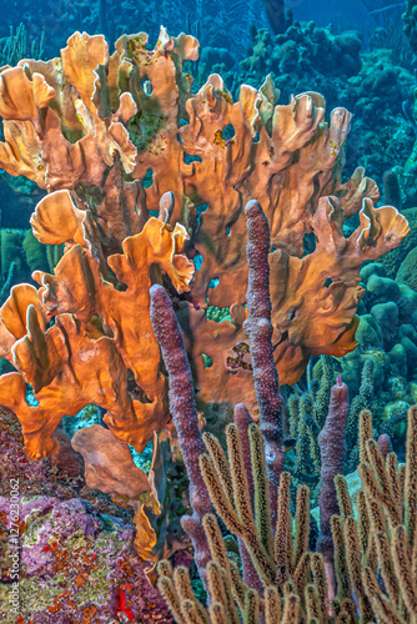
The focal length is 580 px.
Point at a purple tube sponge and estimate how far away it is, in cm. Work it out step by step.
Pixel: (262, 345)
Opposite edges: (252, 200), (275, 524)
Size in pixels = √((275 - 252)² + (524 - 200)²) = 325 px
Real size ≈ 40.0 cm
Depth = focal length · real size / size in pixels = 580 · 40.0 / 325 = 71.4 cm
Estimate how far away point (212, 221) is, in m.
0.847
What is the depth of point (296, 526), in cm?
62.3
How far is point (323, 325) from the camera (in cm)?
87.5
